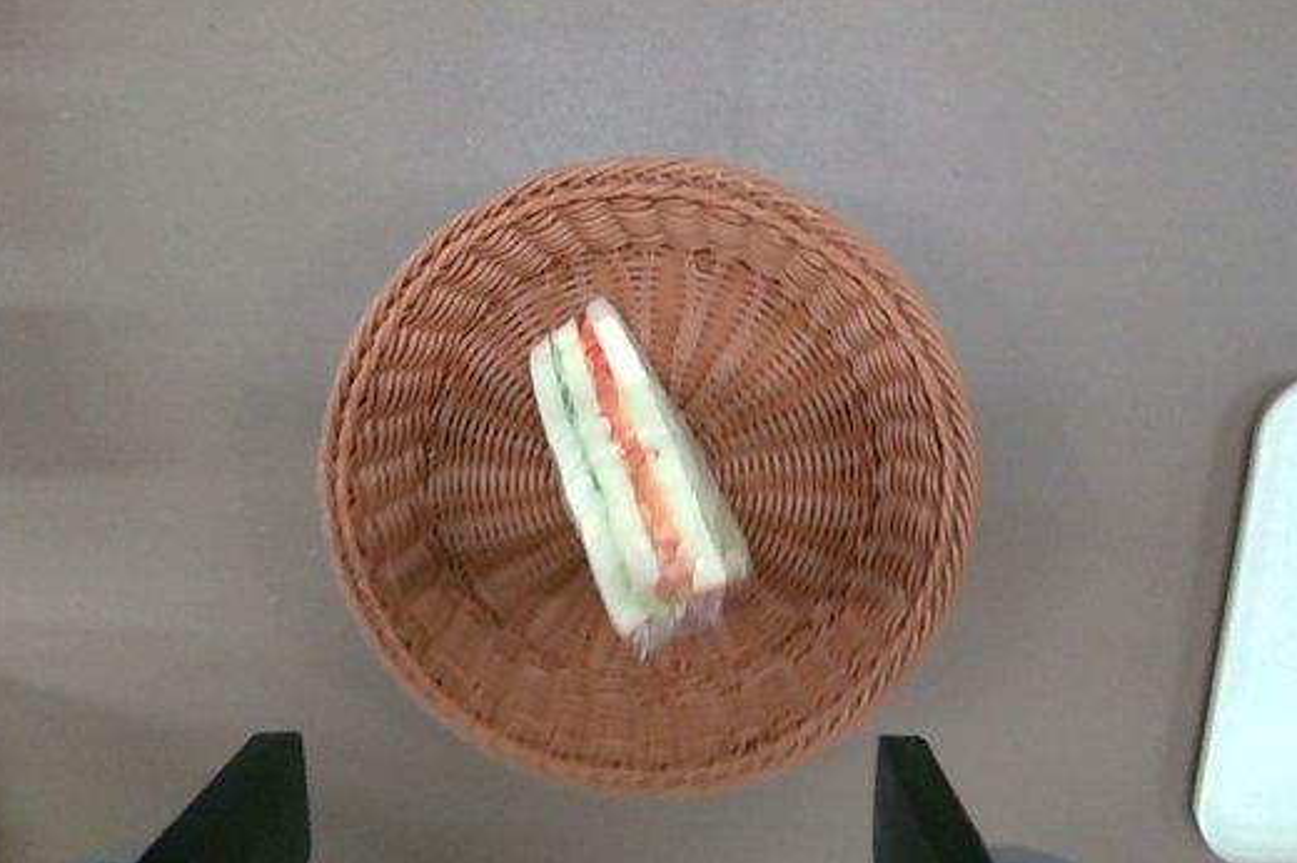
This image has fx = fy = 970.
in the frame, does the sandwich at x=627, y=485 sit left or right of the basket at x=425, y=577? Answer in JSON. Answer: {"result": "right"}
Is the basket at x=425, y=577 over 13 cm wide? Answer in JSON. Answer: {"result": true}
